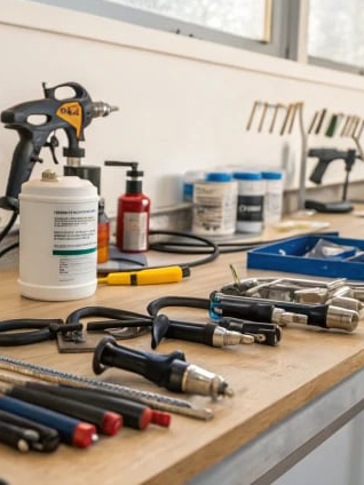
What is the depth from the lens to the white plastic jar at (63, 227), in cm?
91.4
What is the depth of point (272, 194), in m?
1.778
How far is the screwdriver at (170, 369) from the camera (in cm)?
59.7
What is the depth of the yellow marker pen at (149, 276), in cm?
105.2
